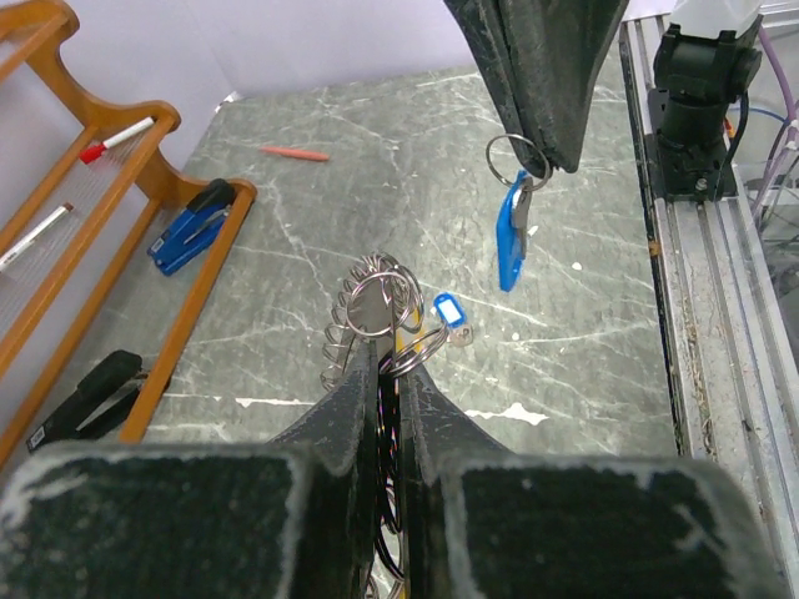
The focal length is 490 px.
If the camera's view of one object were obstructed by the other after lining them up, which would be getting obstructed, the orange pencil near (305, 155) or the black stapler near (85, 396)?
the orange pencil
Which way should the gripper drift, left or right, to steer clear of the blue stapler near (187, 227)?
right
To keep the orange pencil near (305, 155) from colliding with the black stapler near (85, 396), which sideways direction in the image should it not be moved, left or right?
left
